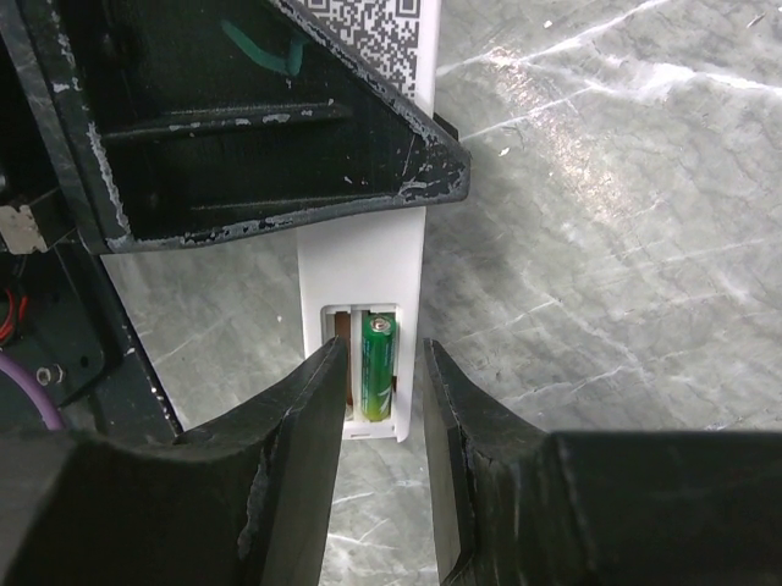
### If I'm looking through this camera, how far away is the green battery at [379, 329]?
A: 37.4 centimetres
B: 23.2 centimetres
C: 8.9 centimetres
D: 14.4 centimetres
D: 14.4 centimetres

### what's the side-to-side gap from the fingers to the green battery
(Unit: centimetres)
Left by 0.1 centimetres.

